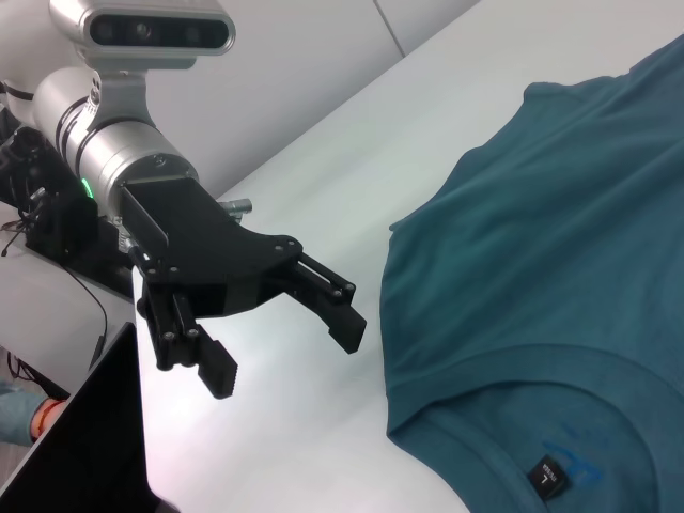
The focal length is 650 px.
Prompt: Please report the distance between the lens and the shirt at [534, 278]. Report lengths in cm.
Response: Looks like 38.6 centimetres.

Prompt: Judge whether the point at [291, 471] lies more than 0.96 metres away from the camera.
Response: no

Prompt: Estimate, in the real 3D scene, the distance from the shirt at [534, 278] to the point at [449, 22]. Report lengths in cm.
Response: Approximately 55.7 centimetres.

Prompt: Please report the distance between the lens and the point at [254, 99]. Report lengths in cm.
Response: The point at [254, 99] sits about 81.6 centimetres away.

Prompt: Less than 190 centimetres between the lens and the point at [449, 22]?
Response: yes

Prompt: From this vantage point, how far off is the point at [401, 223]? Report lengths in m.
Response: 0.504 metres, roughly.

